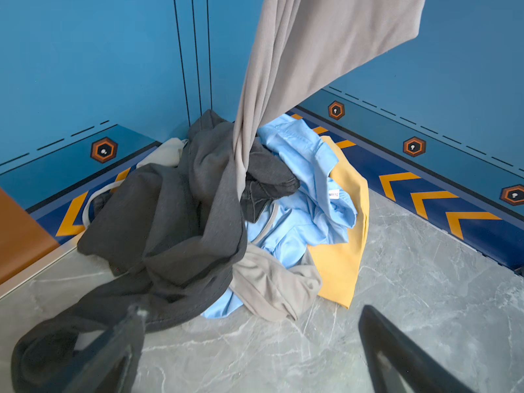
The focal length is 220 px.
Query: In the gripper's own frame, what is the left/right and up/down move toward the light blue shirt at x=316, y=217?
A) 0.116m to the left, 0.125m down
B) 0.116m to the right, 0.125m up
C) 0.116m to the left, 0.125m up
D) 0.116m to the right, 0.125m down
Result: D
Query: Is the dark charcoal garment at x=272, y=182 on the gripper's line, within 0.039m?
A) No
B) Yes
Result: A
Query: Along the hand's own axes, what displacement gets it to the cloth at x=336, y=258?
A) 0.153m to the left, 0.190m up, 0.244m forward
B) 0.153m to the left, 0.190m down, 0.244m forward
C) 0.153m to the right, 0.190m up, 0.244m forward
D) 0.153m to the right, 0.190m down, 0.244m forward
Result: D
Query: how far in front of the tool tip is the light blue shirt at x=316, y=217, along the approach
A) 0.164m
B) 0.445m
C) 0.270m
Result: C
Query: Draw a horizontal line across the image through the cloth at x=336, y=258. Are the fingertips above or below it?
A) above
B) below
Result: B
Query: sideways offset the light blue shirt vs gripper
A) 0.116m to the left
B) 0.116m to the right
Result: B
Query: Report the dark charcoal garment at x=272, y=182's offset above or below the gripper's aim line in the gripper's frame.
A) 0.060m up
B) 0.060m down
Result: B
